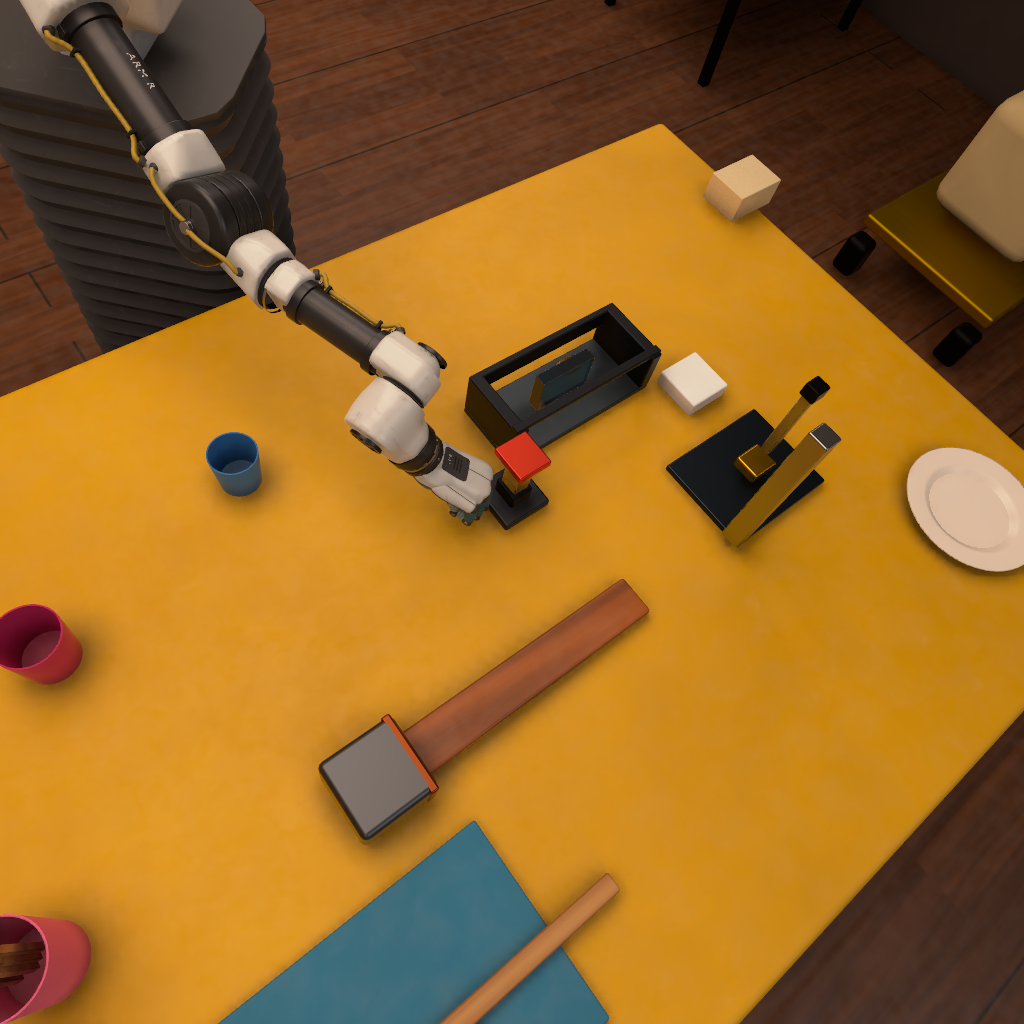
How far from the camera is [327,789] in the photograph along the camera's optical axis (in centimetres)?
88.6

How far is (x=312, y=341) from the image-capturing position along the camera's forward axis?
47.04 inches

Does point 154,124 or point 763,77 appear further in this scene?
point 763,77

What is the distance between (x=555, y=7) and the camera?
305.6 cm

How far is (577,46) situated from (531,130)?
55.8cm

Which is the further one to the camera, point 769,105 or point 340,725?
point 769,105

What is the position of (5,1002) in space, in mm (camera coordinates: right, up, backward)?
(-489, -474, -744)

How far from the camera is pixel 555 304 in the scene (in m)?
1.301

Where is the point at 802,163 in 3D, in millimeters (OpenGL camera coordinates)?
(1064, 1277, -2821)

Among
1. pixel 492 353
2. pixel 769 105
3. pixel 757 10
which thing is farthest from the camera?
pixel 757 10

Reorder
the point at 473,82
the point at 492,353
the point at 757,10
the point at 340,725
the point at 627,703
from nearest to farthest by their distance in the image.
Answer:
1. the point at 340,725
2. the point at 627,703
3. the point at 492,353
4. the point at 473,82
5. the point at 757,10

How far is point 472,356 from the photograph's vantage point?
1226 millimetres

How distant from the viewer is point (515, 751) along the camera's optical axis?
0.953 m

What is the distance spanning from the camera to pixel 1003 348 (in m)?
2.522

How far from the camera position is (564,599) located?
41.56 inches

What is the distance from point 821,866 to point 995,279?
2.105 m

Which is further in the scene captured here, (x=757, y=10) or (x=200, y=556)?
(x=757, y=10)

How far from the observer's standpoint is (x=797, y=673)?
1054 mm

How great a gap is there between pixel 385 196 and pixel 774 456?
1739 millimetres

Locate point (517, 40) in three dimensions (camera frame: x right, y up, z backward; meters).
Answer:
(0.021, 1.788, -2.920)

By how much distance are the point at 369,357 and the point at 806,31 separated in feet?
10.805

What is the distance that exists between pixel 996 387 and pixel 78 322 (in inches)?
107.14

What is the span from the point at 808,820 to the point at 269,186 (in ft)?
4.254
